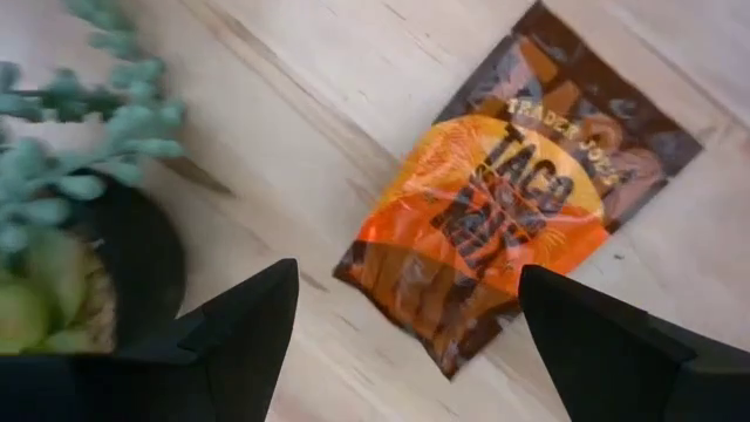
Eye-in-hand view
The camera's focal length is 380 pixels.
The potted plant at [91, 256] — depth? Roughly is fine.
About 5 in.

Lateral offset direction of the taco seasoning packet at [551, 150] relative to the TCP: left or right?
Right.

Estimate the left/right move needed to align the gripper with the potted plant at [91, 256]. Roughly is fine.
Left 4 in.

Tell me how far into the scene the taco seasoning packet at [551, 150] sits, measured from the camera. Roughly is fine.
About 5 in.

